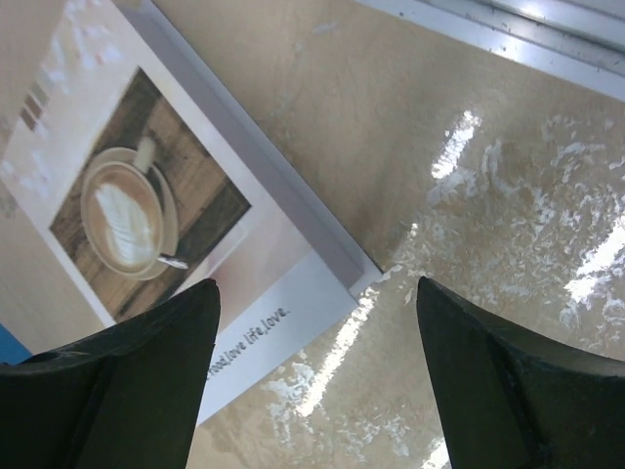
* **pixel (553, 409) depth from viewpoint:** 0.061 meters
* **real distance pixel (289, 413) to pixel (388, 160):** 0.179 meters
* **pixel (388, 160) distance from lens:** 0.203 meters
